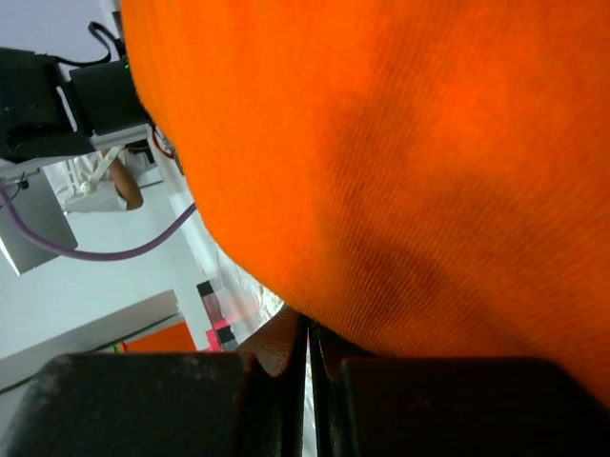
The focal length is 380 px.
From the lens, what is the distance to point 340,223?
7.3 cm

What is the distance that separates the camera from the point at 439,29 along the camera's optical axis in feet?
0.167

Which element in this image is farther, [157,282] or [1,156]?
[157,282]

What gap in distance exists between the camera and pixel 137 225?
2515mm

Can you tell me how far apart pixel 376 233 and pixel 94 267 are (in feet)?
8.758

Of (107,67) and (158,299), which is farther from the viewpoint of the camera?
(158,299)

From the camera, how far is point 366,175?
64 millimetres

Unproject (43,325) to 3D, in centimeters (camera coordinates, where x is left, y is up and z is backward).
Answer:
(156.9, -52.8, -215.7)

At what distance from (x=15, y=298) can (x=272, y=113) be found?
2.685 meters

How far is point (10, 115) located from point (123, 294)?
2344 millimetres

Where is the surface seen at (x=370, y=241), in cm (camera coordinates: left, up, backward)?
(-1.1, -0.1, -6.9)

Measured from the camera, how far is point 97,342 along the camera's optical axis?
239.1cm

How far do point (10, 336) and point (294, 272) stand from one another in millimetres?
2673

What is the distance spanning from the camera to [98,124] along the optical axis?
0.349 metres

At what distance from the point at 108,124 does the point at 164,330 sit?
2.322 metres

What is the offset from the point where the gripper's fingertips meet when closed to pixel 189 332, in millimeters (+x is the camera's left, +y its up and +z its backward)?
(801, -621, -2279)

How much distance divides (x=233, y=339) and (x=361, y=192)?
0.699 meters

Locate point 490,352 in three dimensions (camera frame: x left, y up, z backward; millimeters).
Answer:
(-31, -21, -66)

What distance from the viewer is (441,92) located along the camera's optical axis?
0.052m

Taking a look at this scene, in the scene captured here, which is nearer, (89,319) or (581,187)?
(581,187)

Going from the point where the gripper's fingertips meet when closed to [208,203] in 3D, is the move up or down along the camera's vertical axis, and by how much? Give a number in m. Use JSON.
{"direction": "up", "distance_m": 0.028}

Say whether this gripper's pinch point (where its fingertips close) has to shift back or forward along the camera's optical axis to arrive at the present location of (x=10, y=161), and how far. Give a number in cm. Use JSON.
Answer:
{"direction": "forward", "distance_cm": 18.8}

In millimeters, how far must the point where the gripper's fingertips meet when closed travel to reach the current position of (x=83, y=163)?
1525

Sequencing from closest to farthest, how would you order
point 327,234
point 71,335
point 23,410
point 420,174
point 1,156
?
point 23,410 < point 420,174 < point 327,234 < point 1,156 < point 71,335

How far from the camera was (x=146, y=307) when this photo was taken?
2466mm

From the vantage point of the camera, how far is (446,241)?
2.38 inches

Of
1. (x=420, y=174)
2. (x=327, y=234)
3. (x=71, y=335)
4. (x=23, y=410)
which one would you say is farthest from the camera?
(x=71, y=335)
